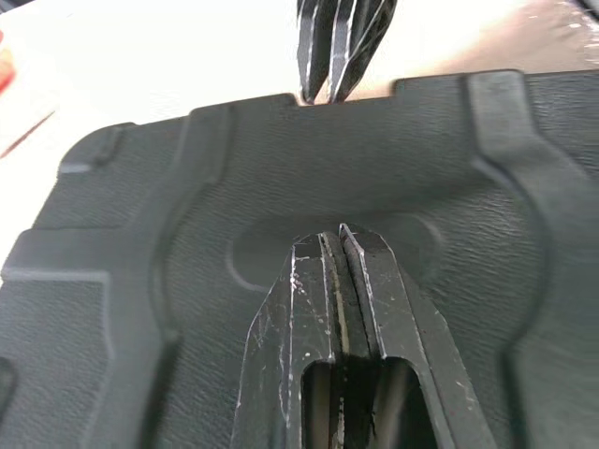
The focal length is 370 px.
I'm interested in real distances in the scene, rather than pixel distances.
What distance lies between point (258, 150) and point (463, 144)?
0.078m

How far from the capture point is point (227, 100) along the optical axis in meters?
0.202

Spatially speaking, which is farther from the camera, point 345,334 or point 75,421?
point 75,421

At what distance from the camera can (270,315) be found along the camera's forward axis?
0.064m

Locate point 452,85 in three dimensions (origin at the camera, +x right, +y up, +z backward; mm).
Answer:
(59, 55, -143)

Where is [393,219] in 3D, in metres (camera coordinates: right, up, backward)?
(0.031, 0.002, -0.121)

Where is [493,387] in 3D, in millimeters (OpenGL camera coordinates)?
(48, -40, -90)

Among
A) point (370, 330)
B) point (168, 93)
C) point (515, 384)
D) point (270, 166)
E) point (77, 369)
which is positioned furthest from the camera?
point (168, 93)

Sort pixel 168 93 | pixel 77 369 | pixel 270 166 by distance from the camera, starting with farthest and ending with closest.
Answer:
pixel 168 93
pixel 270 166
pixel 77 369

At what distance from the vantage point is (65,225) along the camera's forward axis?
0.502ft

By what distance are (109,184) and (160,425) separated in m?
0.105

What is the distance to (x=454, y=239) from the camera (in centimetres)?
11.3

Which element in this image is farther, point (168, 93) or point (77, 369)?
point (168, 93)

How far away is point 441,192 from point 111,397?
12.1cm

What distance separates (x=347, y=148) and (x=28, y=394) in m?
0.137

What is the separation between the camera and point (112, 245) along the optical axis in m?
0.140

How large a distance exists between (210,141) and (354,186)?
6.8cm

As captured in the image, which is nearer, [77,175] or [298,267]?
[298,267]

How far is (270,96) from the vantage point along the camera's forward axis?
165 mm

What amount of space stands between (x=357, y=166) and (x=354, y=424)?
3.66 inches

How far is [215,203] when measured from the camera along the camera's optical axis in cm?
14.2

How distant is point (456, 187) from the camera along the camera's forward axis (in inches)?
4.81

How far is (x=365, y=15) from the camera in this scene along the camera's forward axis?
12.9cm
